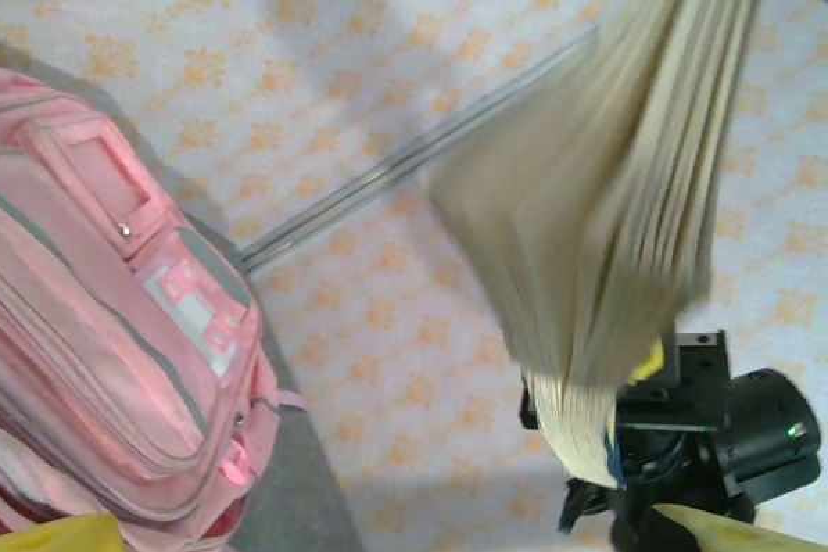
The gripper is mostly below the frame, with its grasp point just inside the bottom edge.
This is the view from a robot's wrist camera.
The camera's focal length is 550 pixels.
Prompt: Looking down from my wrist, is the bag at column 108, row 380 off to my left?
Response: yes

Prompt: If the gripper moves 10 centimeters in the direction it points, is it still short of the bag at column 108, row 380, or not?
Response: yes

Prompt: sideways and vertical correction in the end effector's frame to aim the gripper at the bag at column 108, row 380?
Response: 15.2 centimeters left, then 8.1 centimeters down

